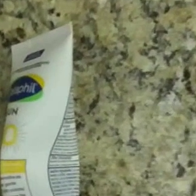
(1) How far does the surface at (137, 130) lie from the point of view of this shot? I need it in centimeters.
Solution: around 28.4 cm
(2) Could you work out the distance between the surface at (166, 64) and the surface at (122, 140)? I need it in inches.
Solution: around 2.1 in
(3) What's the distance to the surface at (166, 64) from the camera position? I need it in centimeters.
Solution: around 29.1 cm
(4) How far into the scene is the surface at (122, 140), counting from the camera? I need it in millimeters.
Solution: around 282 mm
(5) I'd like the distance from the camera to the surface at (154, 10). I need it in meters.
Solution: around 0.296 m
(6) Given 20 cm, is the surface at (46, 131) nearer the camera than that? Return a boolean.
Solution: false
